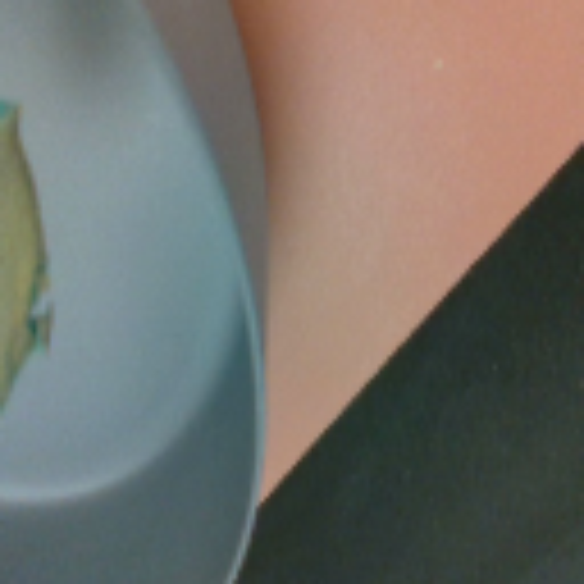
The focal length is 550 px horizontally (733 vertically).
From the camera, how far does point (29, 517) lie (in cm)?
13.6

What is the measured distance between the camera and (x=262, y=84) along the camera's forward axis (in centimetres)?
10.5

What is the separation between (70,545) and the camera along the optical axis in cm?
13.1

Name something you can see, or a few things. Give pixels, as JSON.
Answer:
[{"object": "grey-blue vessel", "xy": [161, 344]}]

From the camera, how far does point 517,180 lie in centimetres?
11.3

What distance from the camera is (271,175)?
0.11 m

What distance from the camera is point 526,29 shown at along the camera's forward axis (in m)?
0.10
